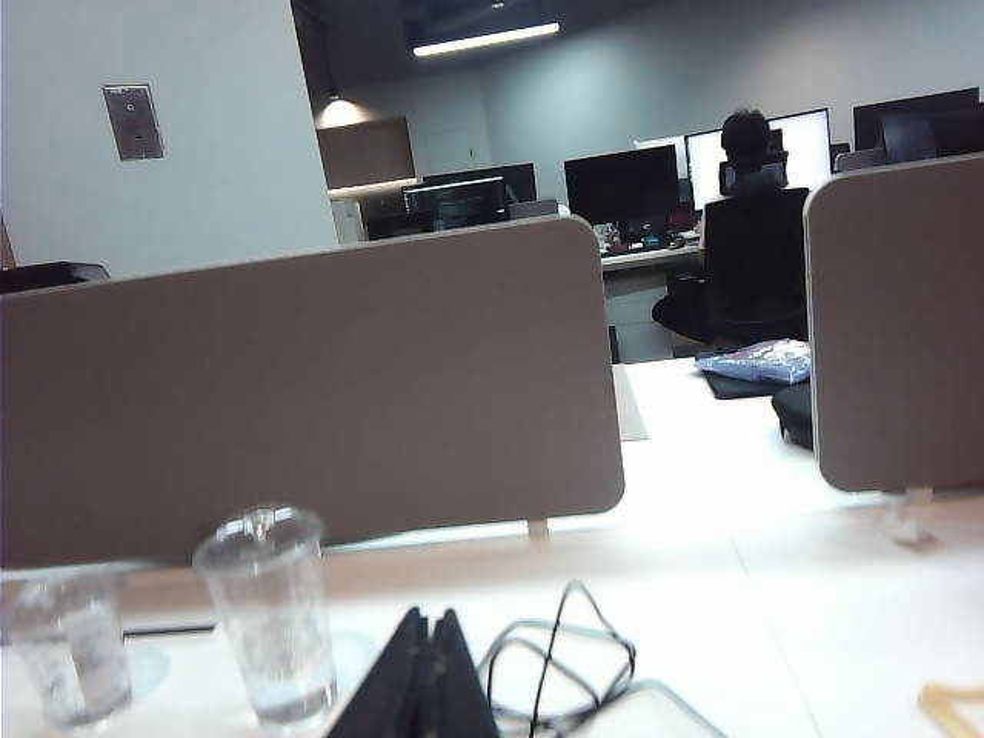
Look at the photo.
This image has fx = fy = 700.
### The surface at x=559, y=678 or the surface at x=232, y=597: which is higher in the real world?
the surface at x=232, y=597

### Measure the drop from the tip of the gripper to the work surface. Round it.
32 centimetres

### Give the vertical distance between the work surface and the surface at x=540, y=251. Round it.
32 centimetres

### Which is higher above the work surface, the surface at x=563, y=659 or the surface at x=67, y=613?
the surface at x=67, y=613

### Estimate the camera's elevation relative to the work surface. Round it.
37 centimetres

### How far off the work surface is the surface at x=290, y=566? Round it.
14 centimetres

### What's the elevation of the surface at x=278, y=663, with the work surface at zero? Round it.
6 centimetres

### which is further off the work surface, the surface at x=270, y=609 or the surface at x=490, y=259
the surface at x=490, y=259

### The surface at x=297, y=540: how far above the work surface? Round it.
15 centimetres

